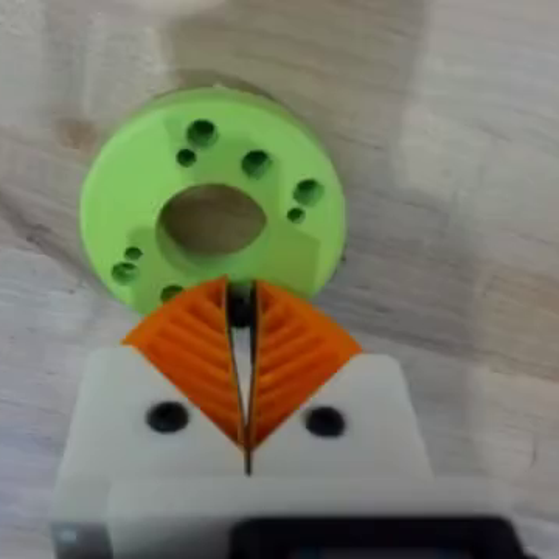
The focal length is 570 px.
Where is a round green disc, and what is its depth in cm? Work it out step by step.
Location: (213, 134)
Endpoints: (82, 210), (338, 183)
Apparent span = sqrt((338 - 82)**2 + (210 - 183)**2) = 257 px
Real span ~ 8.3 cm
Depth = focal length * real span / apparent span = 570 * 8.3 / 257 = 18.4 cm
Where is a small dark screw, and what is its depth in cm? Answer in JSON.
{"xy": [168, 418], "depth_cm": 14.0}
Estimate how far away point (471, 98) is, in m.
0.19
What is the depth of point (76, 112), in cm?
18.9
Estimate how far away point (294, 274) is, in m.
0.20
